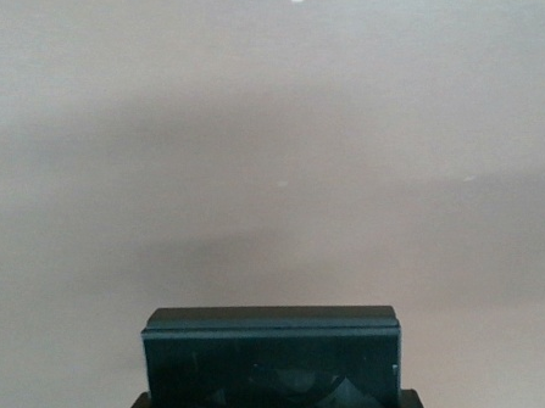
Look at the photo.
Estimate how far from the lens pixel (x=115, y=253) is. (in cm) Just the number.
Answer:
29.1
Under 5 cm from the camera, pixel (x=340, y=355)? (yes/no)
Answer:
No.
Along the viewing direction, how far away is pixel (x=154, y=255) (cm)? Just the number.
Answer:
29.1
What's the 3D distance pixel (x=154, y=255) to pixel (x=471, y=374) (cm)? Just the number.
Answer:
22.8
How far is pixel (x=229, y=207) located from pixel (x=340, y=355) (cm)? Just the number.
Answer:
16.8
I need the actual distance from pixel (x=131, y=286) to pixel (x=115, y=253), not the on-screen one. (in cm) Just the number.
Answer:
2.4
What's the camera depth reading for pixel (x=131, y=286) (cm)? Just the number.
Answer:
29.9
